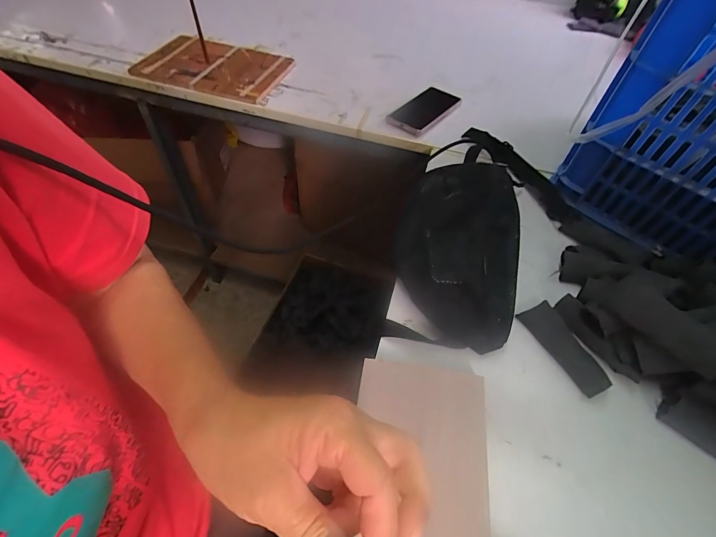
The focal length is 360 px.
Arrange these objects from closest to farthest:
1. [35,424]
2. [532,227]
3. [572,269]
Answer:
[35,424] → [572,269] → [532,227]

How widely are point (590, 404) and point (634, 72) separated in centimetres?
38.1

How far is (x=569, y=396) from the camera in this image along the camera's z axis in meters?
0.36

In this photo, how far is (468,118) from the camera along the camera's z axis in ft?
2.66

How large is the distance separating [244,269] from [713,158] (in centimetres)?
115.3

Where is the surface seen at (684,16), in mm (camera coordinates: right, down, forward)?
(330, -256, 361)

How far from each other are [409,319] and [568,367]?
0.576 feet

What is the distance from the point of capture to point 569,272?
444 millimetres

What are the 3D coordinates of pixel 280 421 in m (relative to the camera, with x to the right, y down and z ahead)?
(-0.035, 0.069, 0.162)

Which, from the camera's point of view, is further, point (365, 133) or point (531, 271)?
point (365, 133)

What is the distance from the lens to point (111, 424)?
21.1cm

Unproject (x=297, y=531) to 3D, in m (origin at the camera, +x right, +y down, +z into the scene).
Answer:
(-0.025, 0.110, 0.149)

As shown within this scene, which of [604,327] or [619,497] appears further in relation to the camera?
[604,327]

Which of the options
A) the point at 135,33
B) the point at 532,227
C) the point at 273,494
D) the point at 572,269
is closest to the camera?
the point at 273,494

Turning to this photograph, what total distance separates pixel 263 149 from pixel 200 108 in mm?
858

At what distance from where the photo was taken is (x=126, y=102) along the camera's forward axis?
800 mm

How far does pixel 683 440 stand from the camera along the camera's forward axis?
0.34m

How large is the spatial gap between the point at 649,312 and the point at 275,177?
4.574 feet

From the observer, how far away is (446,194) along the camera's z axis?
50.2 cm

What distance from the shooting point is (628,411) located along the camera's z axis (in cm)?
35.7

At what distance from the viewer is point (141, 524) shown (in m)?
0.24

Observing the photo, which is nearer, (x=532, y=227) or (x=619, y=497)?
(x=619, y=497)

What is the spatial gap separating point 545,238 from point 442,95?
1.349 feet
